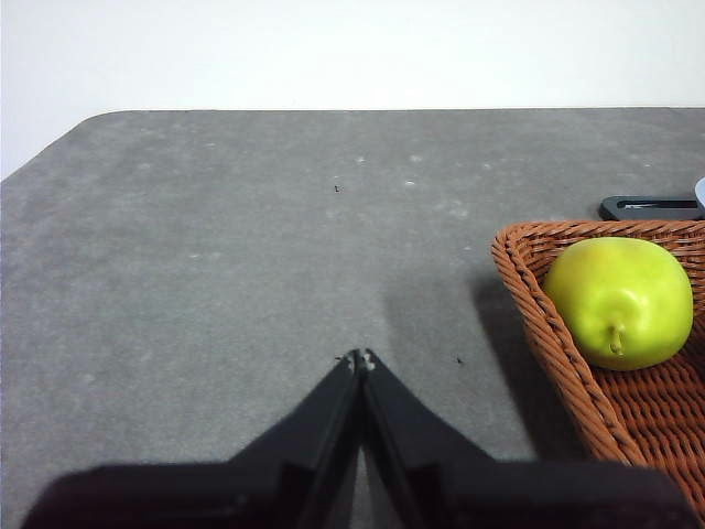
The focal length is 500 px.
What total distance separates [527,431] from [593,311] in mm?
71

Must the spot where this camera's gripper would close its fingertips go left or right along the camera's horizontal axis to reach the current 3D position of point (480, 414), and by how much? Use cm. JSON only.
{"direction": "right", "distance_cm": 6.4}

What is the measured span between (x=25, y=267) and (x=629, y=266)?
1.332 feet

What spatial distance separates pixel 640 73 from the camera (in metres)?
0.731

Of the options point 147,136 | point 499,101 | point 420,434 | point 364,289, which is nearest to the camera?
point 420,434

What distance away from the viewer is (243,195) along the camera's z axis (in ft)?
1.600

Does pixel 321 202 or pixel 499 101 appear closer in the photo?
pixel 321 202

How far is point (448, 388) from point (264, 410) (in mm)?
103

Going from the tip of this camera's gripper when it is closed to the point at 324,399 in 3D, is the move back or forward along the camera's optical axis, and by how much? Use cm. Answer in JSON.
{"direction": "back", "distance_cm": 3.2}

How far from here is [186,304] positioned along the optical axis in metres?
0.344

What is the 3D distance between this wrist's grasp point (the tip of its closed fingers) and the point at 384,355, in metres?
0.176

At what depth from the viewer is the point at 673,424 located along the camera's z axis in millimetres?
248

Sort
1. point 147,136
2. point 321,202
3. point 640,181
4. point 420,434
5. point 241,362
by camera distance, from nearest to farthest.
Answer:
point 420,434
point 241,362
point 321,202
point 640,181
point 147,136

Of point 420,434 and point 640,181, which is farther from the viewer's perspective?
point 640,181

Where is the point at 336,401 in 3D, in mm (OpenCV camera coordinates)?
(-5, 27, 100)

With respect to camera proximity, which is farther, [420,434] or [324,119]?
[324,119]

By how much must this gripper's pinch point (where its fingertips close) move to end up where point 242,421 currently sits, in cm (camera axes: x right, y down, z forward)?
(-6.2, 5.5, 13.0)

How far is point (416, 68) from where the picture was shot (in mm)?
702

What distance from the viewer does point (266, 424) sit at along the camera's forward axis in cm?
26.1

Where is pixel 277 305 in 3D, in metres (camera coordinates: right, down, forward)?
(-0.058, 0.028, 0.345)

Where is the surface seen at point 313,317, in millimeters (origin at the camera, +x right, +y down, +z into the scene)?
(-32, 35, 334)

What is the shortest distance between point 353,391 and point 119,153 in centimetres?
56.1

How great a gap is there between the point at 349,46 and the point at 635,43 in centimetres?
40.2

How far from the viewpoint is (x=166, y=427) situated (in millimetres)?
259

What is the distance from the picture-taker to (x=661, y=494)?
0.172 ft

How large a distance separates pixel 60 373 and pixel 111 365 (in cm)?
2.8

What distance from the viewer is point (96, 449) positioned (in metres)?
0.248
